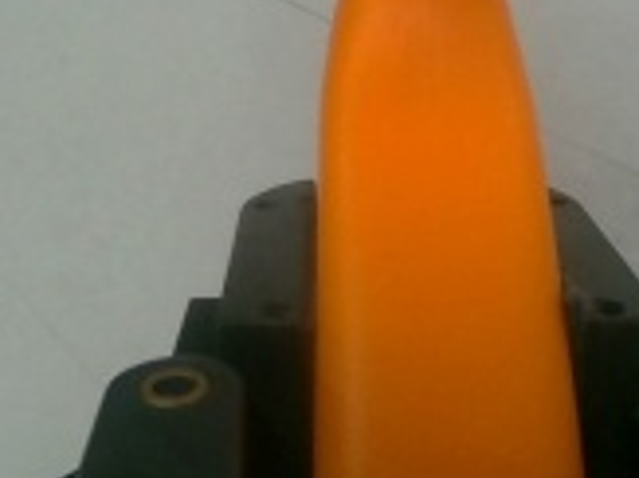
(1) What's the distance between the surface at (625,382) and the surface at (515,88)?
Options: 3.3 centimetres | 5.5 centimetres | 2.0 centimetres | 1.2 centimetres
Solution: 3.3 centimetres
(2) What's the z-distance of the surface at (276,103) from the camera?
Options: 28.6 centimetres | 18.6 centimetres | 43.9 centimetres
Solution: 18.6 centimetres
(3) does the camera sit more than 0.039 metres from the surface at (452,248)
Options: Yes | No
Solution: Yes
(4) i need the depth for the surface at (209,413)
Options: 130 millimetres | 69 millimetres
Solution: 69 millimetres
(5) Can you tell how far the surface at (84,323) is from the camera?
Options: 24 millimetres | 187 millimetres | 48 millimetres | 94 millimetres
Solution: 187 millimetres
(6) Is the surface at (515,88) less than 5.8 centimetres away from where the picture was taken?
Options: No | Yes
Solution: No
